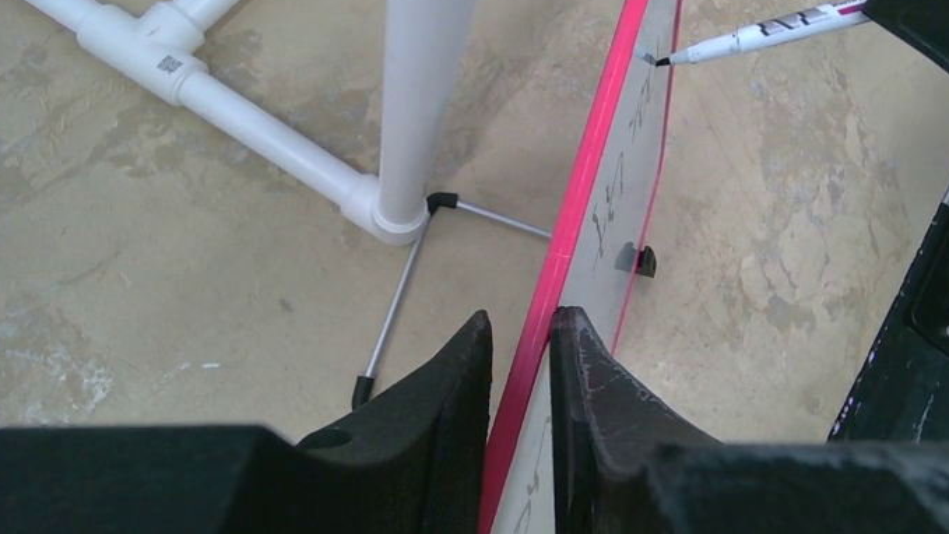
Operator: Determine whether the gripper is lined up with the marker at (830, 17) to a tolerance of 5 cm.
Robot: No.
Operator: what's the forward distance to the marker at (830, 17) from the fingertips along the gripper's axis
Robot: 118 mm.
